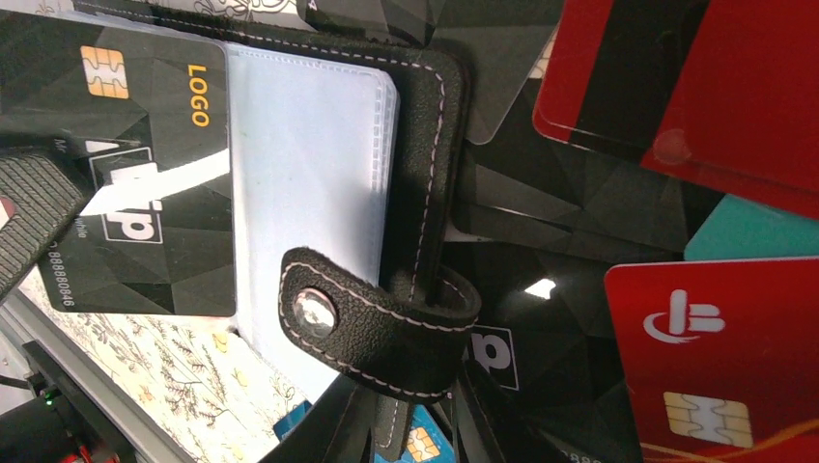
For alignment with the large blue VIP card at 748,231, is a rightward move of the end effector required? Yes or no?
=> yes
how much left or right till im lined up with the black VIP card at 112,89
Answer in mm. Use signs: + is right.
=> -75
How would the gripper need to translate, in its own coordinates, for its tips to touch the red VIP card at 715,318? Answer in mm. Positive means right and down and forward.
=> [43, -35, -22]
